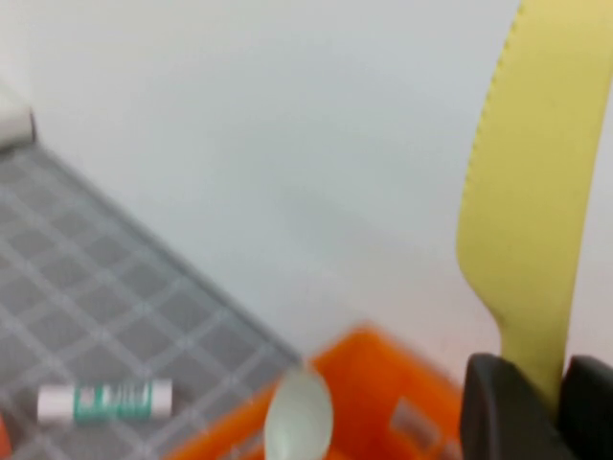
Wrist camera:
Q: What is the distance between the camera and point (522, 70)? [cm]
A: 8.9 centimeters
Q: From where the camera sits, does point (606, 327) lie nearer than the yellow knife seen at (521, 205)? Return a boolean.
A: false
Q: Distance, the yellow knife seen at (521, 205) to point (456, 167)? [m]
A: 0.209 meters
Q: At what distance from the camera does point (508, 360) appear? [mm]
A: 109 millimeters
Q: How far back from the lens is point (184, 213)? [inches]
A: 18.9 inches
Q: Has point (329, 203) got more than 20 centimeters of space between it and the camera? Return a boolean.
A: true
